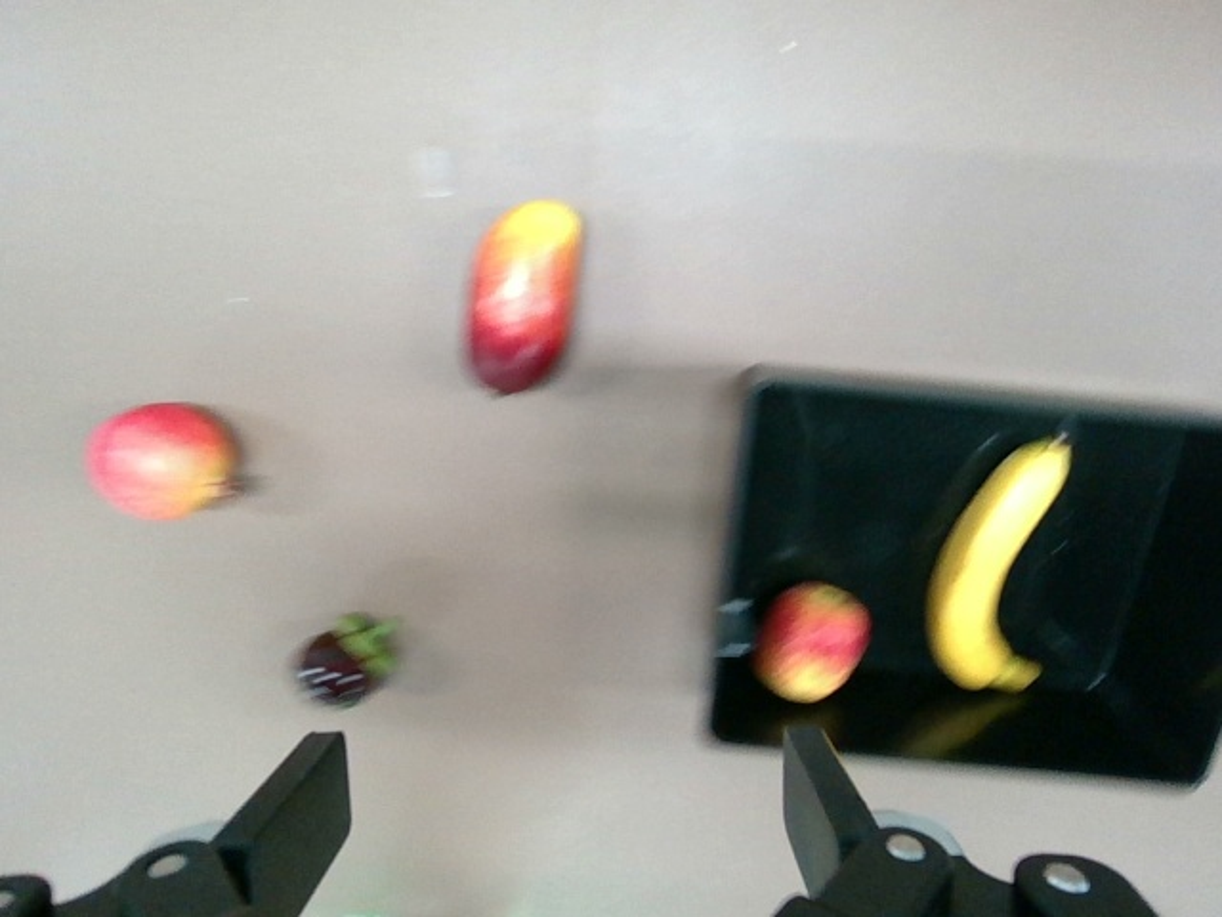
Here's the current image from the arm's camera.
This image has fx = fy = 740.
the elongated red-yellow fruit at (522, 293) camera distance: 44 centimeters
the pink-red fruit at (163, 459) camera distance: 47 centimeters
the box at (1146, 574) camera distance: 53 centimeters
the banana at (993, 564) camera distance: 50 centimeters
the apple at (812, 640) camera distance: 49 centimeters
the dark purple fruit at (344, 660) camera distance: 53 centimeters
